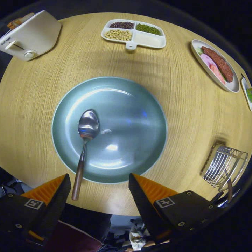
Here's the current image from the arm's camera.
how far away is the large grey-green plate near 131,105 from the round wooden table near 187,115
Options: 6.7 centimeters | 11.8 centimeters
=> 11.8 centimeters
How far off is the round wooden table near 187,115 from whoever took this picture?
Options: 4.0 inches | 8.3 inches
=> 8.3 inches
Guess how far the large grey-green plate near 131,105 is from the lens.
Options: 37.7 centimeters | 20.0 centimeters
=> 20.0 centimeters
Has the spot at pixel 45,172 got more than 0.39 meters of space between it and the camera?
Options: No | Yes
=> No
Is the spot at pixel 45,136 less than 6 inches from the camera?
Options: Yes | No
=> No
